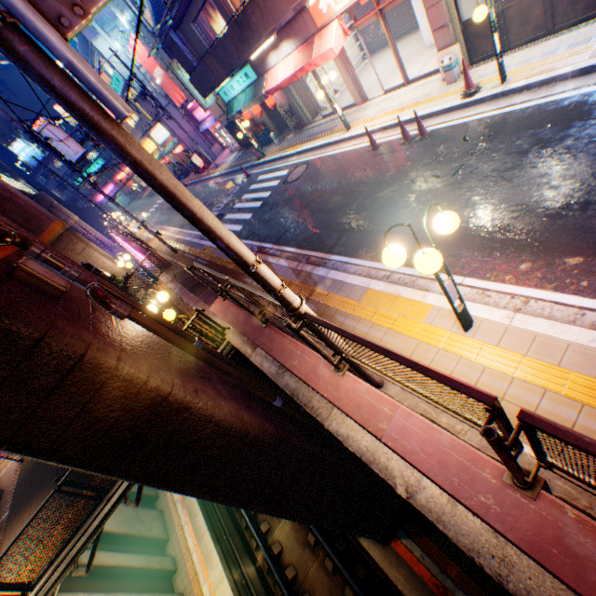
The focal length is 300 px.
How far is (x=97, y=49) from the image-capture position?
2336cm

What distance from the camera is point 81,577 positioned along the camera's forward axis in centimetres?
997

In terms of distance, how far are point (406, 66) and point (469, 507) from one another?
15985 mm

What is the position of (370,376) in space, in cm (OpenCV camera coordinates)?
(112, 122, 463)

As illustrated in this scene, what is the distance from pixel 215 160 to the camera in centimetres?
2955

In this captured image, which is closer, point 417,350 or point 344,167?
point 417,350

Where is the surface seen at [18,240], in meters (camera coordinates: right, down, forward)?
(-4.06, -0.83, 4.32)

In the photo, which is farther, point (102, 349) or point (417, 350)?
point (417, 350)

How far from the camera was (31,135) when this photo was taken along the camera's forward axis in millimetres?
13148

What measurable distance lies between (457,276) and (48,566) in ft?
37.3

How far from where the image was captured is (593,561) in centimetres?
209

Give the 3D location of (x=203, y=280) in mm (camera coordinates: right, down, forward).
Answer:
(-2397, -437, 7559)

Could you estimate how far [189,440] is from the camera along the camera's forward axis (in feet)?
14.2

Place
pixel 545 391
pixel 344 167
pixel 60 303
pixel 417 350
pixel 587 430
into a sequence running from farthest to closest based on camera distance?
pixel 344 167 → pixel 417 350 → pixel 60 303 → pixel 545 391 → pixel 587 430

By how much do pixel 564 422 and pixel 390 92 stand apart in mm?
13198

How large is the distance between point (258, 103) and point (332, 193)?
901 cm

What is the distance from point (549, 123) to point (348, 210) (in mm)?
4864

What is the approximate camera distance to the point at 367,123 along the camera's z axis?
38.8 ft

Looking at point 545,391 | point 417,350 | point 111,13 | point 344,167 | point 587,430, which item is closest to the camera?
point 587,430

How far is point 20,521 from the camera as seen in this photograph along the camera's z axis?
9.43m

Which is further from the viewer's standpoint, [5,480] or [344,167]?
[5,480]

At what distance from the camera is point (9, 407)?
3.09 metres

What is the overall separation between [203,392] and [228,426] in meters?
0.68
